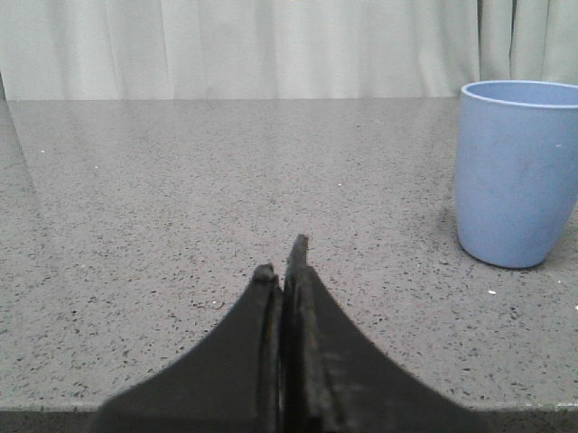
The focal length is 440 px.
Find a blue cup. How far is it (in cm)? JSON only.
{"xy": [517, 171], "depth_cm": 24.8}
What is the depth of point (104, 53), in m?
0.739
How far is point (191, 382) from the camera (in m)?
0.064
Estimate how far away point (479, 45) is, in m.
0.731
